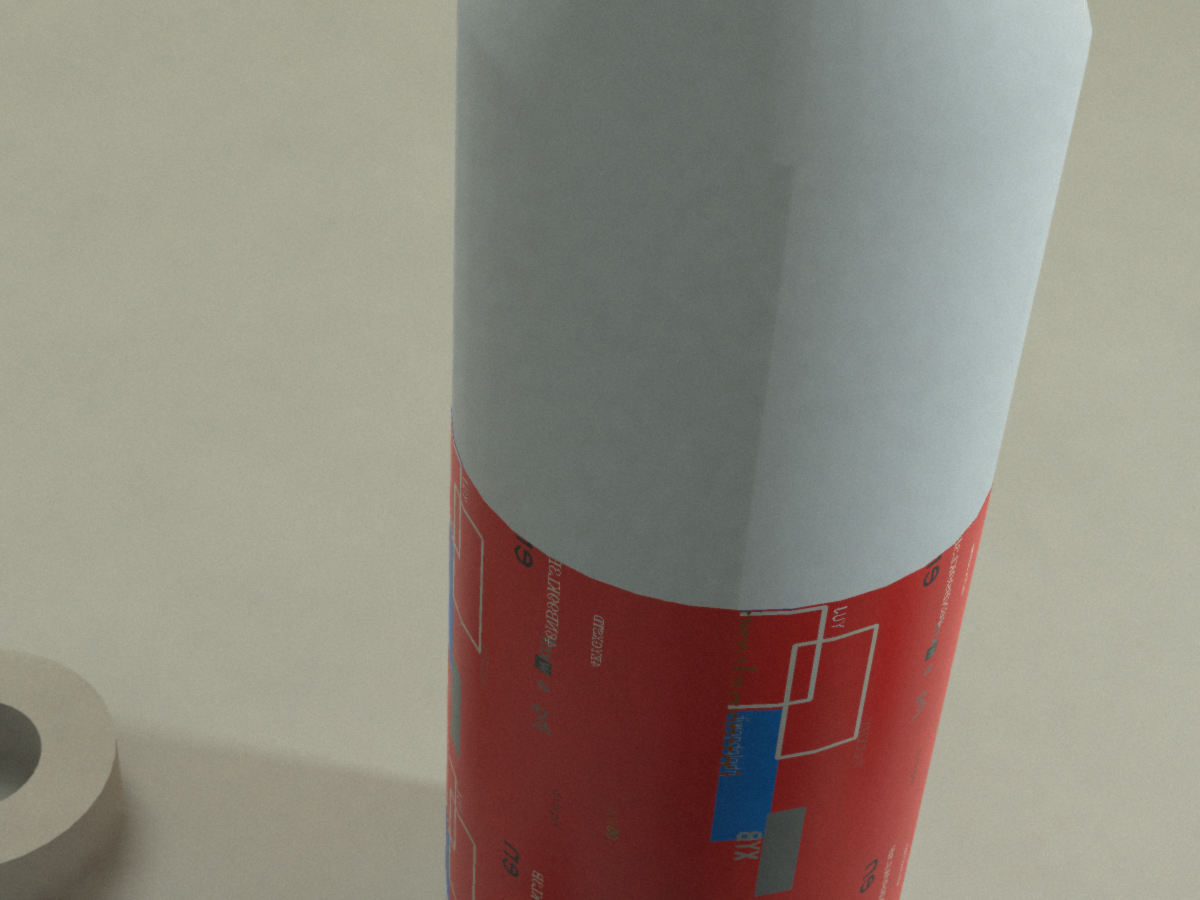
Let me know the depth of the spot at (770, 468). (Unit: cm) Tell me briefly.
Looking through the camera, the spot at (770, 468) is about 30.8 centimetres away.
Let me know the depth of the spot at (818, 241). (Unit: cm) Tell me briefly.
Looking through the camera, the spot at (818, 241) is about 28.3 centimetres away.
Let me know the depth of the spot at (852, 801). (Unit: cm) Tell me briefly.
Looking through the camera, the spot at (852, 801) is about 36.5 centimetres away.
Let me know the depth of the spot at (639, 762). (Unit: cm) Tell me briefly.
Looking through the camera, the spot at (639, 762) is about 35.0 centimetres away.
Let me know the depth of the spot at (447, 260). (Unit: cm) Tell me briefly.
Looking through the camera, the spot at (447, 260) is about 65.1 centimetres away.
